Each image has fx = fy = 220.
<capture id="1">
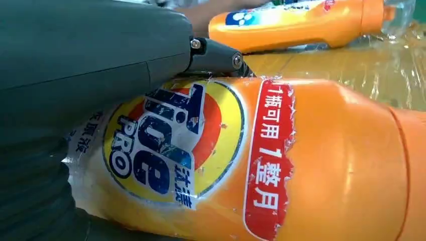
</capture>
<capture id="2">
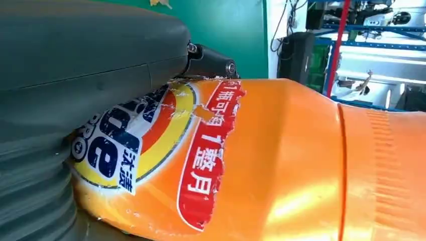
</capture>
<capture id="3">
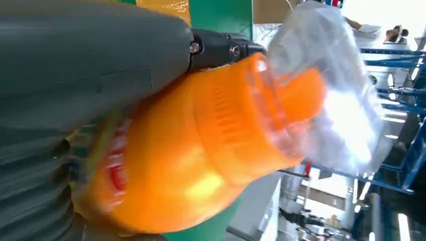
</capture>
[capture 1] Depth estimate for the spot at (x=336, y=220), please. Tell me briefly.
2.5 inches from the camera.

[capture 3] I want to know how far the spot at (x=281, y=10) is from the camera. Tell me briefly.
Roughly 25.9 inches from the viewpoint.

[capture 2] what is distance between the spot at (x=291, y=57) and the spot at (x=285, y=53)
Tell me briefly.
roughly 1.4 inches

